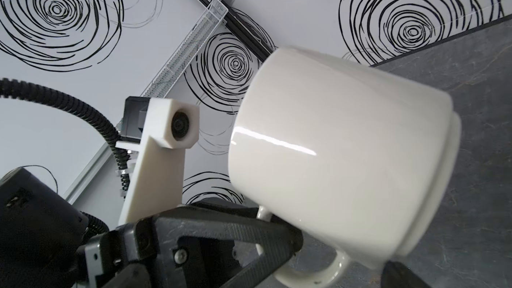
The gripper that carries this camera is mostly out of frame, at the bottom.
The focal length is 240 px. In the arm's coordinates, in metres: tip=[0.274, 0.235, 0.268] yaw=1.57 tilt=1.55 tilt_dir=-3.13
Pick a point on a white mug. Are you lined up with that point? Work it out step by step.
White mug: at (345, 138)
Spot straight below the gripper: below the picture
Gap right in the picture ≈ 0.054 m
Gap up in the picture ≈ 0.021 m
Picture right, in the arm's axes = (cos(yaw), sin(yaw)) = (cos(1.57), sin(1.57)) = (0.001, 1.000)
Picture up, in the arm's axes = (-sin(yaw), cos(yaw)) = (-1.000, 0.001)
Move = gap right × picture right + gap up × picture up = 0.054 × (0.001, 1.000) + 0.021 × (-1.000, 0.001) = (-0.021, 0.054) m
New position = tip + move = (0.274, 0.235) + (-0.021, 0.054) = (0.253, 0.289) m
Distance to move = √((-0.021)² + 0.054²) = 0.058 m
Lined up (within 0.02 m)? 0.058 ≥ 0.02, so no
